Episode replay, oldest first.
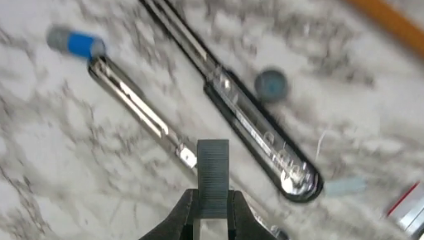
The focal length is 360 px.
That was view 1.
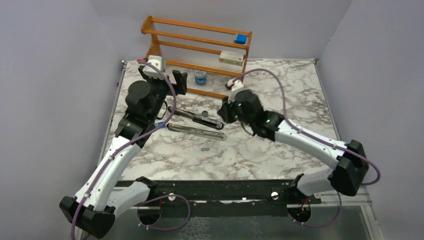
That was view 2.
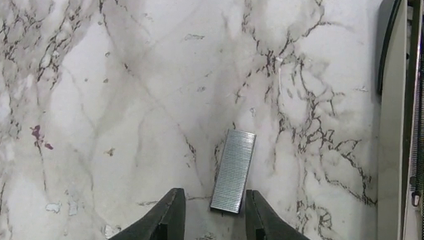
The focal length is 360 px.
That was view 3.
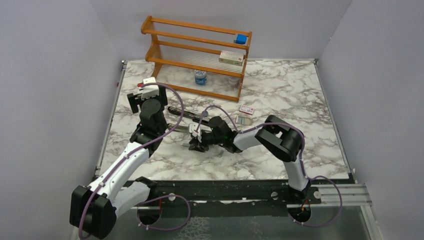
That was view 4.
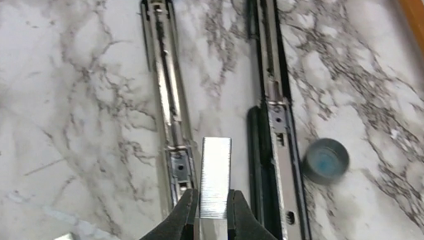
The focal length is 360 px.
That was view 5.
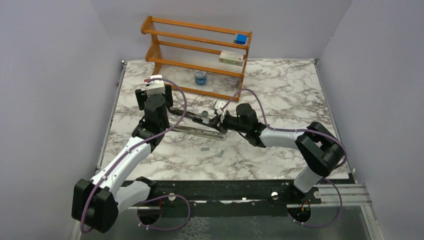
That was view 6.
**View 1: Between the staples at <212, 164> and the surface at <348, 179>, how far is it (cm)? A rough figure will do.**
22 cm

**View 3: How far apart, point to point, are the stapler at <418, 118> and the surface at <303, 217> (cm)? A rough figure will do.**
6 cm

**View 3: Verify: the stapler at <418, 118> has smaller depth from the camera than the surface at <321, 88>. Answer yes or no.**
yes

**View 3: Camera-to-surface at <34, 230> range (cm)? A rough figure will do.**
15 cm

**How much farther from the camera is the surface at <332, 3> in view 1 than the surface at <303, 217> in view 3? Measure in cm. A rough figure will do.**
22 cm

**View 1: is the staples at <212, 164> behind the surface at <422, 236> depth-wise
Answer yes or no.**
no

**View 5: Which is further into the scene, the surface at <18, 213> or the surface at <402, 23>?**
the surface at <402, 23>

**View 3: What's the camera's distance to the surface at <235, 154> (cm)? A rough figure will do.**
16 cm

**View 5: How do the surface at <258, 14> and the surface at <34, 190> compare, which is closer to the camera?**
the surface at <34, 190>

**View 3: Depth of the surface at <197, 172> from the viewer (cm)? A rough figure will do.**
16 cm

